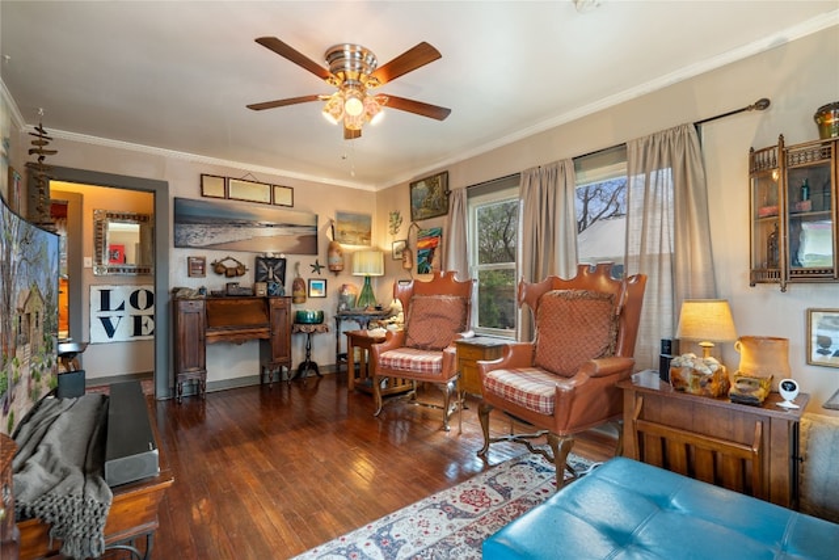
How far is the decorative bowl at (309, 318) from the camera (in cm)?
476.2
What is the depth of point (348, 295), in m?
5.297
